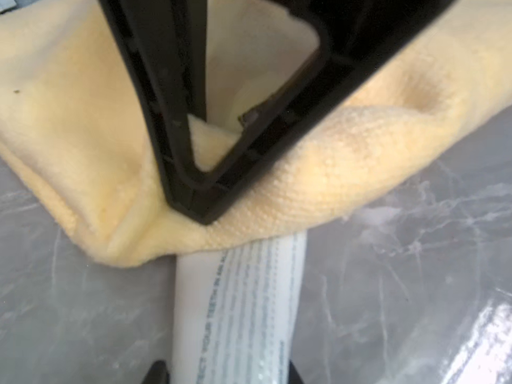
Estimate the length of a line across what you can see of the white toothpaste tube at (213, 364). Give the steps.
True size ≈ 2.8 cm
Opposite edges: (171, 362), (288, 369)
Size in pixels = √((288 − 171)² + (369 − 362)²) = 117 px
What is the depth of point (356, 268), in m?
0.11
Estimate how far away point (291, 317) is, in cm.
9.2
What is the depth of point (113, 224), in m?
0.11
